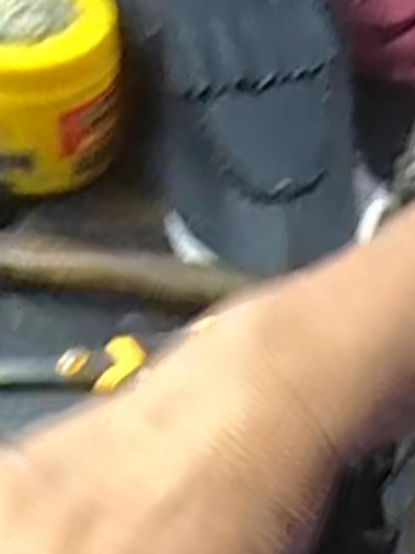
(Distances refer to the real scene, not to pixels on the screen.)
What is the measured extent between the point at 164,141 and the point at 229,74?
0.166 feet

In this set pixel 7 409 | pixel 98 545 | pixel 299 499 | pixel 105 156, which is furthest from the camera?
pixel 105 156

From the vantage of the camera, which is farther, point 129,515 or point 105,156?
point 105,156

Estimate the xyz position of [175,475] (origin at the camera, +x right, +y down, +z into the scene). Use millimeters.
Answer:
(-7, 47, 227)

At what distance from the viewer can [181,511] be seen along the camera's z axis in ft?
0.727

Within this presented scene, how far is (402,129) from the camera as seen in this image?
0.612 m

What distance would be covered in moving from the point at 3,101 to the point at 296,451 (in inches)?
12.16

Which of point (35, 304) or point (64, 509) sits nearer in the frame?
point (64, 509)

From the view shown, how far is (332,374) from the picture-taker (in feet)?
0.823

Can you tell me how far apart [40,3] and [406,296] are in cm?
31.2

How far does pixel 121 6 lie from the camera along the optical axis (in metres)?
0.515

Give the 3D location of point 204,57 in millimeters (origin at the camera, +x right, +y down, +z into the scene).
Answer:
(-1, -115, 512)

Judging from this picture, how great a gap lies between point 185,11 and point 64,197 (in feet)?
0.391

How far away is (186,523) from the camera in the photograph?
0.220 meters

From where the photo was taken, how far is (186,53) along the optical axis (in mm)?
509

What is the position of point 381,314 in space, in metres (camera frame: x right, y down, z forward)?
(0.048, 0.010, 0.261)

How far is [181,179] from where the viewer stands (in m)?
0.521

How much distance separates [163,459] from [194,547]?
23mm

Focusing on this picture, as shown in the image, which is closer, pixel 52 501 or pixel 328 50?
pixel 52 501

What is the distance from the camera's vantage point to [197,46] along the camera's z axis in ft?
1.683

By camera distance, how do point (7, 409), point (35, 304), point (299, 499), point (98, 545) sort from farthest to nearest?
point (35, 304), point (7, 409), point (299, 499), point (98, 545)

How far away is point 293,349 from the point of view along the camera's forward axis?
251 mm
